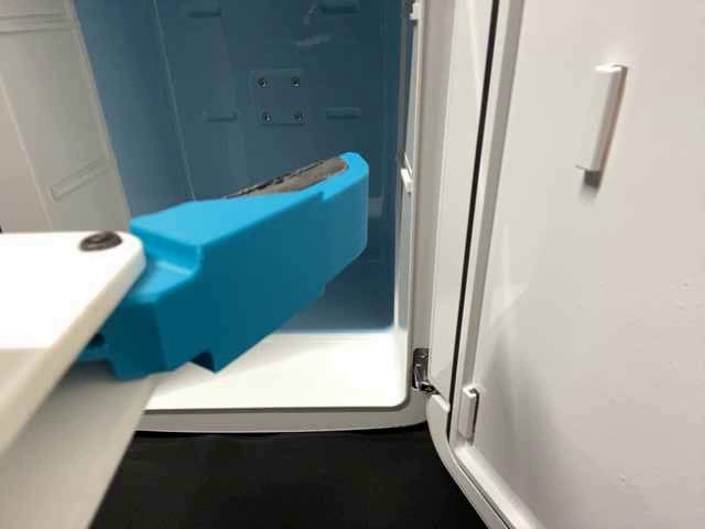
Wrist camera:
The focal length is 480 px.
Between the spot at (x=193, y=419) and the spot at (x=440, y=238), the one closer to the camera is the spot at (x=440, y=238).
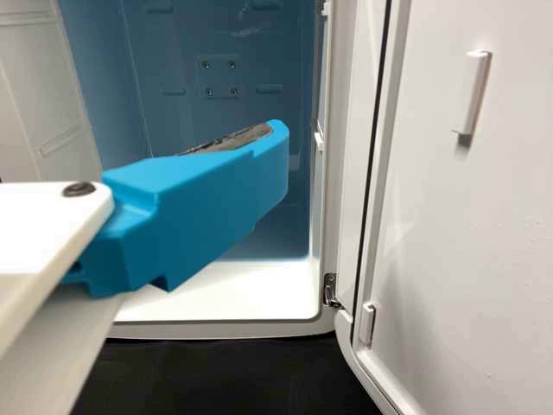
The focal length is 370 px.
Between the spot at (x=493, y=88) and the spot at (x=247, y=45), the one closer to the camera is the spot at (x=493, y=88).
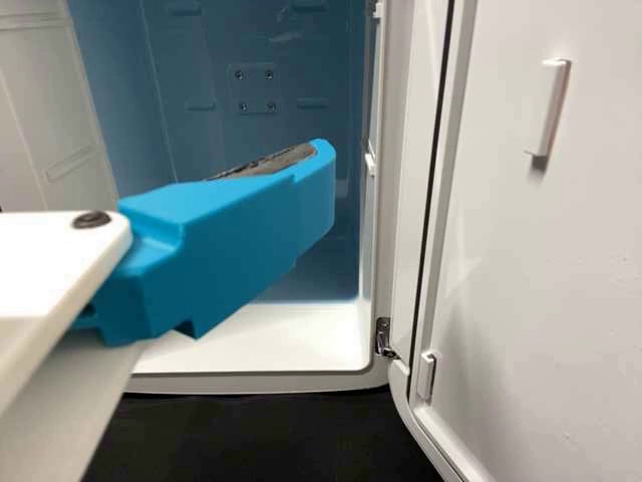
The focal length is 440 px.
Between the spot at (x=623, y=79) and the spot at (x=204, y=40), the one closer to the camera is the spot at (x=623, y=79).
